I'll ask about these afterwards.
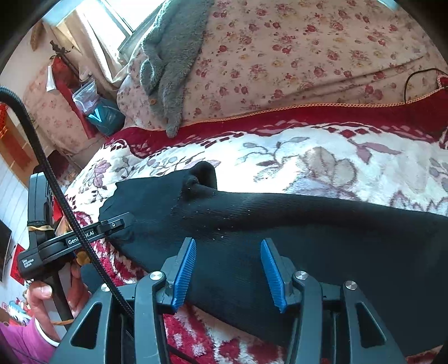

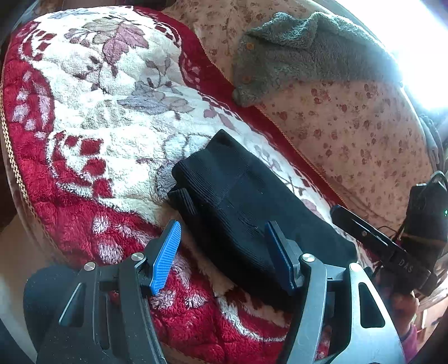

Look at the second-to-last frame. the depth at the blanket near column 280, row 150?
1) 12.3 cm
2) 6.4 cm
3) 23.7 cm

3)

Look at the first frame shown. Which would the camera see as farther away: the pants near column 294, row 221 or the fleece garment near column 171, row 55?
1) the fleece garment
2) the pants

1)

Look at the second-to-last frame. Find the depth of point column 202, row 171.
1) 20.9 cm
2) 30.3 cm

1)

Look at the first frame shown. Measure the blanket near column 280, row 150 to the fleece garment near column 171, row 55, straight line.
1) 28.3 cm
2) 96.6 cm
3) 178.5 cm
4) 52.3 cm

4)

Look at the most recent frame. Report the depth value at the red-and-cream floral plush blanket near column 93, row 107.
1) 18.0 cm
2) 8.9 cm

1)

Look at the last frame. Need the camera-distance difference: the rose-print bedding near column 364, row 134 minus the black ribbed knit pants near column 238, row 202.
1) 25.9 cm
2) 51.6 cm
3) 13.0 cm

1)

